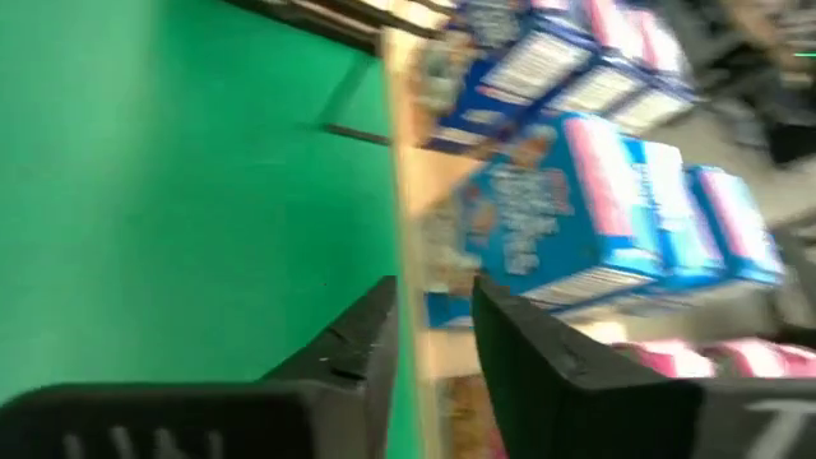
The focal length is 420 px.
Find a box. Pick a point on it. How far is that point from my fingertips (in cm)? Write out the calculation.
Where the fingertips would meet: pixel (445, 296), depth ≈ 10.9 cm
Box: pixel (664, 97), depth ≈ 27.3 cm
Forward = object depth - fingertip depth = 27.3 - 10.9 = 16.4 cm
Right of the fingertips ≈ 16.3 cm
Down from the fingertips ≈ -10.4 cm
Straight-line distance = √(forward² + right² + down²) = √(16.4² + 16.3² + (-10.4)²) = 25.4 cm
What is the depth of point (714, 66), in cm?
304.6
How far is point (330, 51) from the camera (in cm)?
50.0
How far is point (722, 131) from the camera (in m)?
3.705
